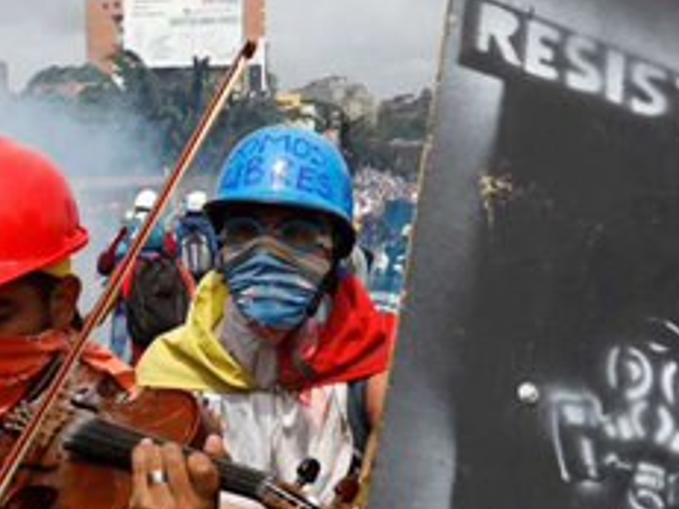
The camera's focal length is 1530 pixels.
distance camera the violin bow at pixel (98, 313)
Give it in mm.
roughly 1909mm

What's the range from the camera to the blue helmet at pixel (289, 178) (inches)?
roughly 111.2in

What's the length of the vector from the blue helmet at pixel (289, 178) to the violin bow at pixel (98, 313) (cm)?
roughly 101.8cm

